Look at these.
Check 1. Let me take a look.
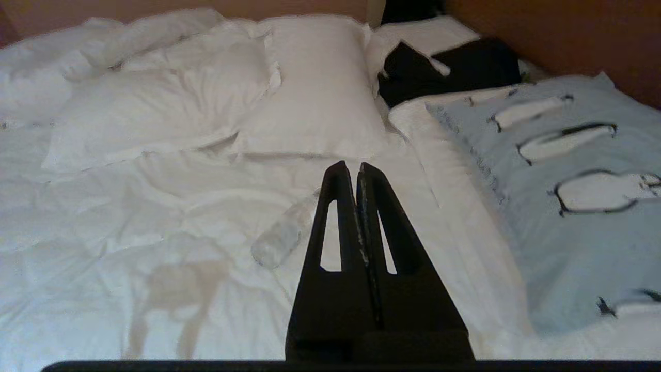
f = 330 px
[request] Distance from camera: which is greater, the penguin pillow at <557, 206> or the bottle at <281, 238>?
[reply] It would be the bottle.
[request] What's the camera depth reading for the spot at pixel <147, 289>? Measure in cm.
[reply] Around 61.9 cm.
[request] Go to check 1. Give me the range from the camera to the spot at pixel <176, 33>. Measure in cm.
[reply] 149.1 cm.
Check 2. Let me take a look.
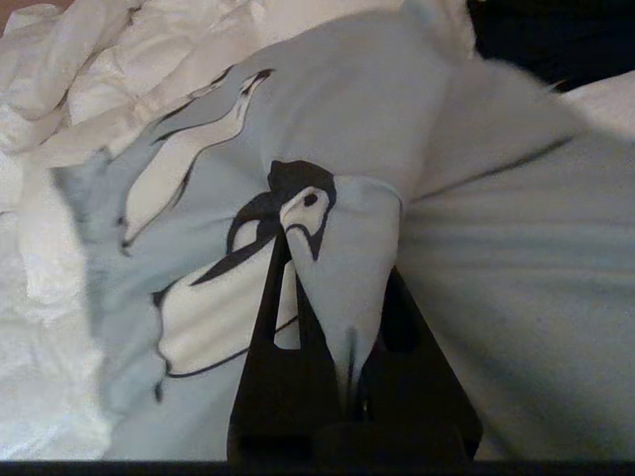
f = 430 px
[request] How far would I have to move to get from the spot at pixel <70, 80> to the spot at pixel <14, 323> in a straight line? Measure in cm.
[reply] It's about 65.0 cm.
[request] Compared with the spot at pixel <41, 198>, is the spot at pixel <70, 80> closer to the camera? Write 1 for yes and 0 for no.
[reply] 0
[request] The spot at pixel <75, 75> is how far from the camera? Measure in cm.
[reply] The spot at pixel <75, 75> sits about 114.9 cm away.
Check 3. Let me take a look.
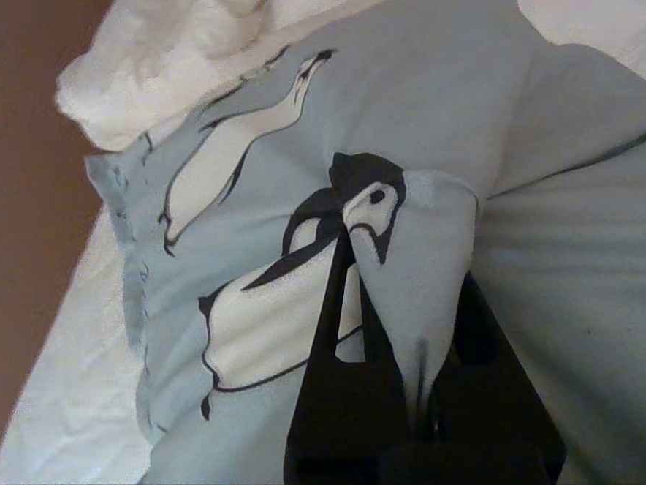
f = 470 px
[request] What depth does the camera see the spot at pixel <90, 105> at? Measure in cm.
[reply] Roughly 104.3 cm.
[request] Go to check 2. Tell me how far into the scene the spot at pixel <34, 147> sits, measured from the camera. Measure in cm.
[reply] I'd say 106.3 cm.
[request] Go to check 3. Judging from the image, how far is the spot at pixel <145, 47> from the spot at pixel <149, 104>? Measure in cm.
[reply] Close to 14.4 cm.
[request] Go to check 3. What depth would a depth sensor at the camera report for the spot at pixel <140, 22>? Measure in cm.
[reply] Its depth is about 106.4 cm.
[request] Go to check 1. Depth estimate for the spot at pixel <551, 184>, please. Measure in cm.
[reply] That's 46.7 cm.
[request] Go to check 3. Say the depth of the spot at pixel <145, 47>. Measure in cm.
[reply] About 104.7 cm.
